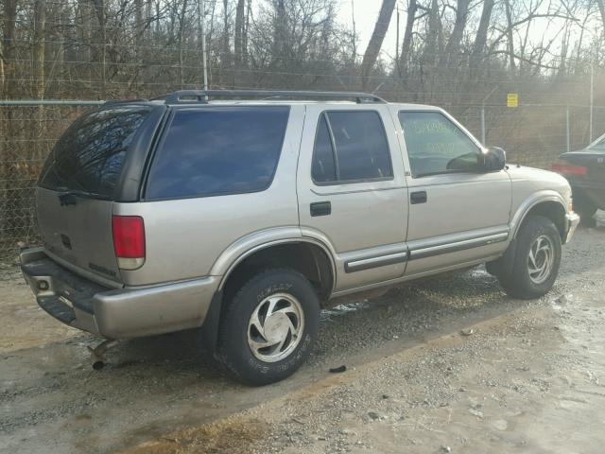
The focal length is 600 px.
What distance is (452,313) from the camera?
5289 mm

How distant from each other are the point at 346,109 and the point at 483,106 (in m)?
8.22

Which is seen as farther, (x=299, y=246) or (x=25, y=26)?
(x=25, y=26)

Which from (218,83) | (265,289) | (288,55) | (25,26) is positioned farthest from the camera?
(288,55)

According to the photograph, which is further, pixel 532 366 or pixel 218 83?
pixel 218 83

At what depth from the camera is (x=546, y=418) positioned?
11.1ft

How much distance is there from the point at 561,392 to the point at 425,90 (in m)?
10.3

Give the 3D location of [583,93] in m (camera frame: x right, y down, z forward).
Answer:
(8.54, -4.06, 18.17)

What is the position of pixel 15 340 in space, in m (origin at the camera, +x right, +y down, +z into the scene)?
(-2.27, 0.90, 4.73)

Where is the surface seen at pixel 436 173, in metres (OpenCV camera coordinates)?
(1.05, -0.42, 4.70)

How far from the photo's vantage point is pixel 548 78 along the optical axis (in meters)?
18.4

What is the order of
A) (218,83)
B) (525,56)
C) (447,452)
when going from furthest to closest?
1. (525,56)
2. (218,83)
3. (447,452)

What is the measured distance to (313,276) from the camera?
4.23 metres

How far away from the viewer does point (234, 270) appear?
3785 millimetres

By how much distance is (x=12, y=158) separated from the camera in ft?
23.8

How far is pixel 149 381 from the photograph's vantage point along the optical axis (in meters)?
3.99

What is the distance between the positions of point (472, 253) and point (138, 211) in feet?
9.61

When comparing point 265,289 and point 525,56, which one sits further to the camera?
point 525,56

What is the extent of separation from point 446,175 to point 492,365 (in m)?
1.51

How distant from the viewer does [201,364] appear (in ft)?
14.0

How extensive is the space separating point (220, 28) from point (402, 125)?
820cm

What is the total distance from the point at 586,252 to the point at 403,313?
3.68 m

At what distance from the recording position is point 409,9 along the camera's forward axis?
17.5 metres
